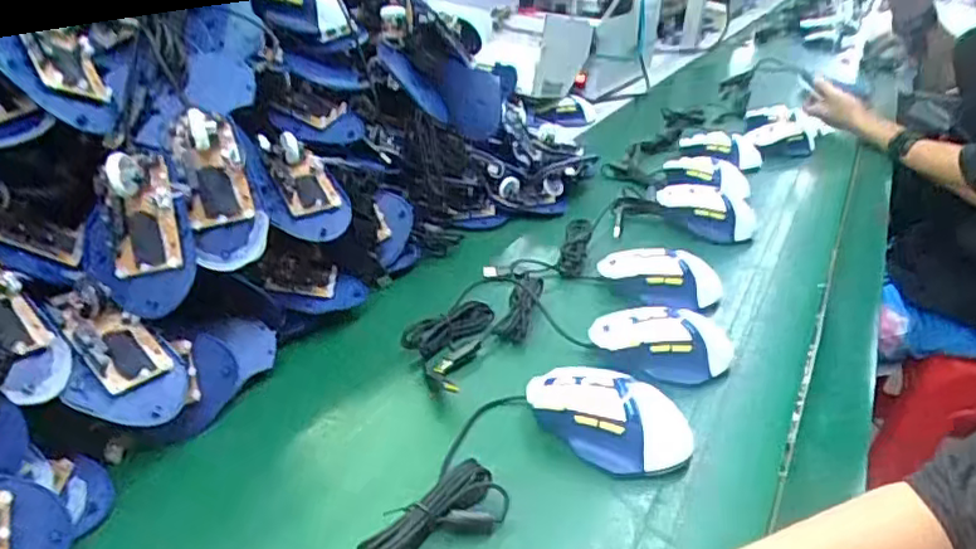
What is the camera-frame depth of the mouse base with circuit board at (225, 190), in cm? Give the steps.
Edges: (197, 107), (236, 270)
Actual span across the line of sight ≈ 11.8 cm
Apparent span = √((236 − 197)² + (270 − 107)²) = 168 px
Focal length ≈ 700 px
Depth = focal length × actual span ÷ apparent span = 700 × 11.8 ÷ 168 = 49.2 cm
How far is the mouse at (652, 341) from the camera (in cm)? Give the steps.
Edges: (587, 331), (733, 354)
Actual span across the line of sight ≈ 12.8 cm
Apparent span = √((733 − 587)² + (354 − 331)²) = 148 px
Depth = focal length × actual span ÷ apparent span = 700 × 12.8 ÷ 148 = 60.5 cm
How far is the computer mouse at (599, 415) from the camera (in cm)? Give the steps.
Edges: (531, 379), (690, 459)
Actual span across the line of sight ≈ 13.0 cm
Apparent span = √((690 − 531)² + (459 − 379)²) = 178 px
Depth = focal length × actual span ÷ apparent span = 700 × 13.0 ÷ 178 = 51.1 cm
